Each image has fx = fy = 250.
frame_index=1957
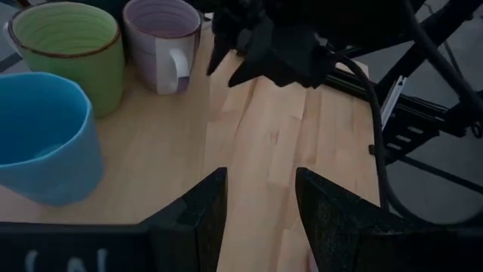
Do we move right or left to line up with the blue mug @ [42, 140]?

left

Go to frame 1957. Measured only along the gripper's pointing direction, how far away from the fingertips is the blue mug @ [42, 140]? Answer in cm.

12.8

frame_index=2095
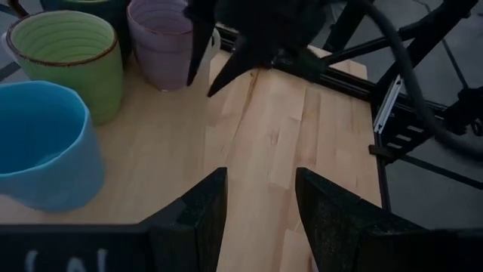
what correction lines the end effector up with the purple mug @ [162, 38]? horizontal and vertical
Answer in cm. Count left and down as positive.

[10.1, -6.8]

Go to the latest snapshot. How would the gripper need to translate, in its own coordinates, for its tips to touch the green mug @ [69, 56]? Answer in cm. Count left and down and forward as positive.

[18.9, -5.0, 16.4]

